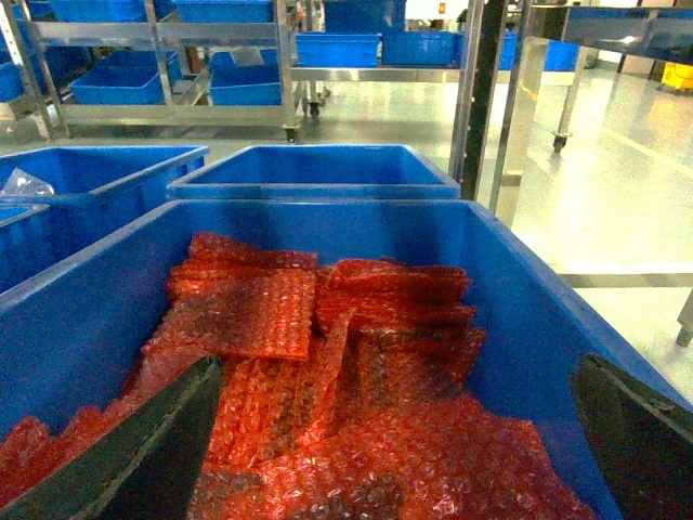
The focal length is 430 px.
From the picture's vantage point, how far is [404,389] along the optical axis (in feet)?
1.151

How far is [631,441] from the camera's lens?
8.2cm

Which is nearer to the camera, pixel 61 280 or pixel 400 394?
pixel 61 280

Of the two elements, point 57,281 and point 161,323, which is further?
point 161,323

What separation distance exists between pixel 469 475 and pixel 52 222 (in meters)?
0.508

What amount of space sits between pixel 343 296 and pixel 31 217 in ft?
1.122

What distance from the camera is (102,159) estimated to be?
3.015ft

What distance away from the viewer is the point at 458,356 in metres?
0.395

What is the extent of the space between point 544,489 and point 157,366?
27.7 cm

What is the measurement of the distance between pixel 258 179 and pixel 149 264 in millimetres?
511

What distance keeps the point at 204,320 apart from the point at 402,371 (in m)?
0.178

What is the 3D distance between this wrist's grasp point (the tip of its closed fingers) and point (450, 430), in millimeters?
166

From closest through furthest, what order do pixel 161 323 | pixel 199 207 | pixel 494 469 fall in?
pixel 494 469 → pixel 161 323 → pixel 199 207

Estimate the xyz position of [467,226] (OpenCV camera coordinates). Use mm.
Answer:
(122, -46, 472)

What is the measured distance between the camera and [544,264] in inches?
12.65

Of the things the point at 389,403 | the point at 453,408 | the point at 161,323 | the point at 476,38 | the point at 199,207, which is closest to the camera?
the point at 453,408

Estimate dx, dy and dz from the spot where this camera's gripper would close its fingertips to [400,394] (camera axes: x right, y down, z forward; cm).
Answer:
(2.7, 7.6, 24.2)

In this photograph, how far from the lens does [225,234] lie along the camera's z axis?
49.3cm

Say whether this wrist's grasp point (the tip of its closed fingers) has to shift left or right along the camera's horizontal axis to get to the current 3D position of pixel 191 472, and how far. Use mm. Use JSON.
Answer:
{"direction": "left", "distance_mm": 41}

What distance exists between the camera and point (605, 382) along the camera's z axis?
0.295 feet

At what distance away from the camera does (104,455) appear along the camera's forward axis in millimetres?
67

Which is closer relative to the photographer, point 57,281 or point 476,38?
point 57,281

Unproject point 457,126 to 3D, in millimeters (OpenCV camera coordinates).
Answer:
(181, -252, 764)

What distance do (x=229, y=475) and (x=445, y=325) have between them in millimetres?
237

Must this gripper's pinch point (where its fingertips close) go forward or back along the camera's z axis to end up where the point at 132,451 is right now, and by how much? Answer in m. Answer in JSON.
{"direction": "back", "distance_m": 0.033}

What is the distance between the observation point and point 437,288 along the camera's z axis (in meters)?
0.416

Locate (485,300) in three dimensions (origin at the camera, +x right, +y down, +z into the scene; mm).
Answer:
(118, 28, 392)
